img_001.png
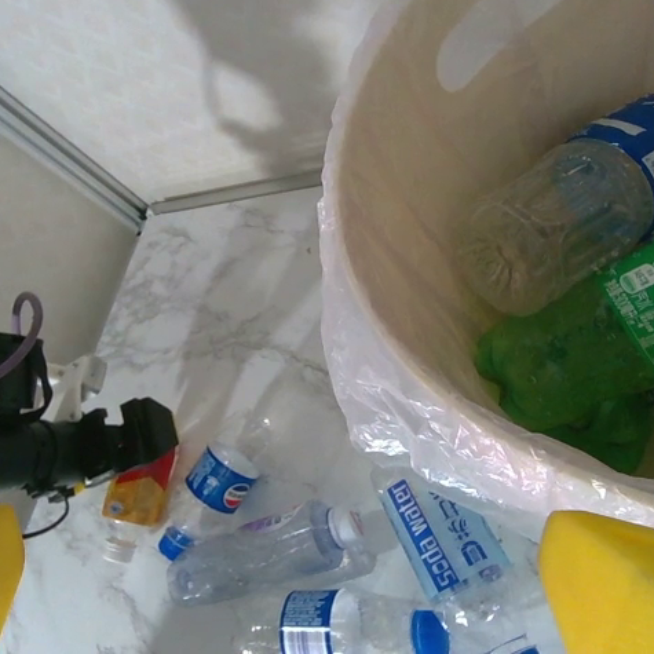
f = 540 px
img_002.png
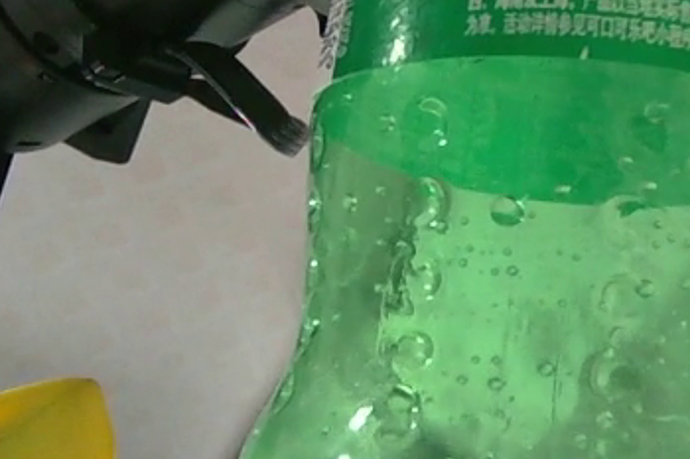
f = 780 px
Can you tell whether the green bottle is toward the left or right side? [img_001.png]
right

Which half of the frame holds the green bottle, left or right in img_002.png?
right

